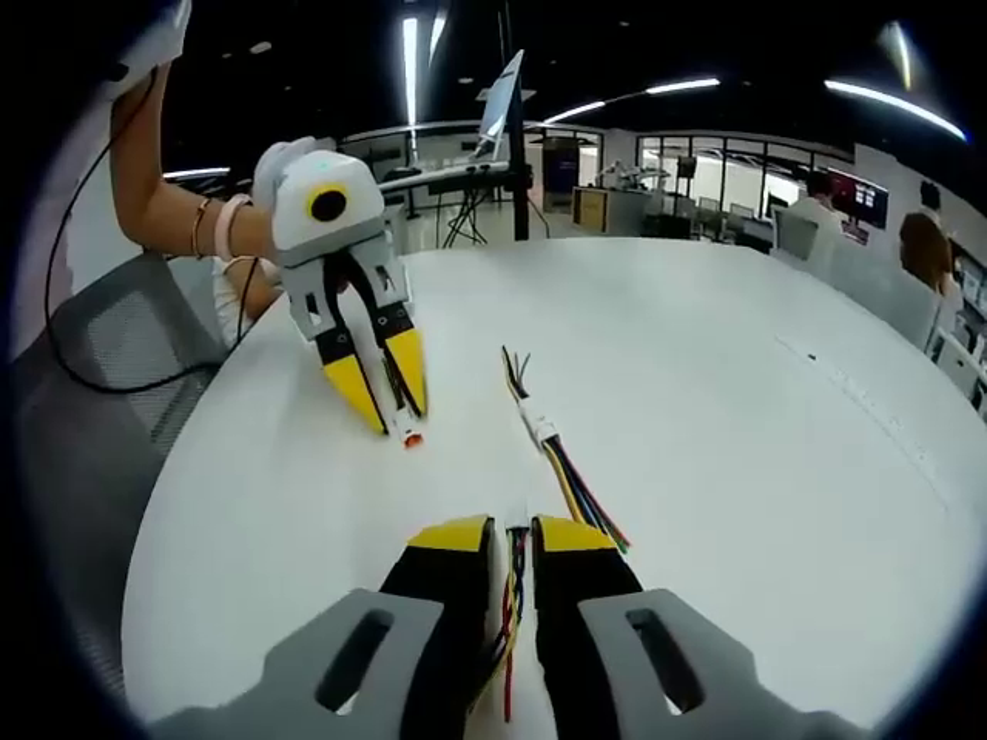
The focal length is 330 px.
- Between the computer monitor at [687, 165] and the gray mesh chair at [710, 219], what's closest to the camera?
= computer monitor
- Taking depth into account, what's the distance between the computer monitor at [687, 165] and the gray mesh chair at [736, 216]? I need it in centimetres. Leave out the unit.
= 113.5
